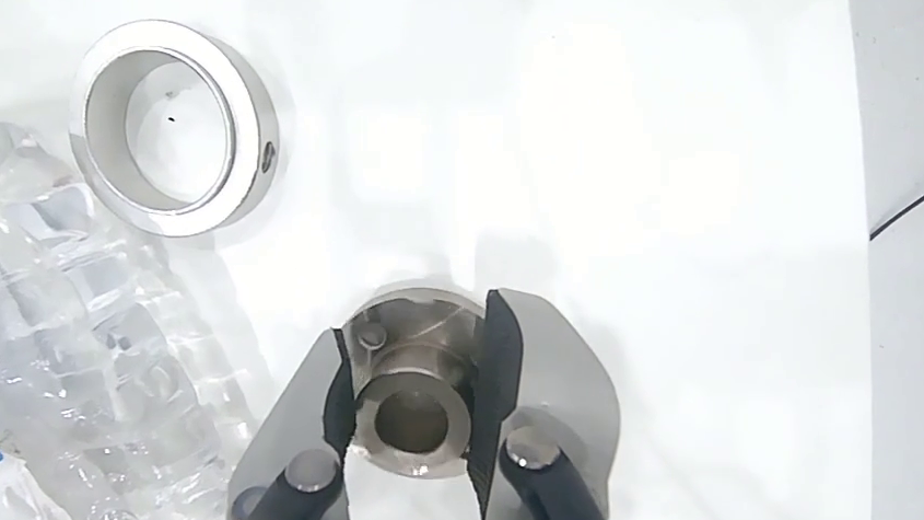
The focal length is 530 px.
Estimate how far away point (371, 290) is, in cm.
14.8
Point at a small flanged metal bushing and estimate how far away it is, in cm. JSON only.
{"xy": [414, 417], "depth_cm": 12.4}
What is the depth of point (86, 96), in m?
0.124
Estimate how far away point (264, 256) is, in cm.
14.7
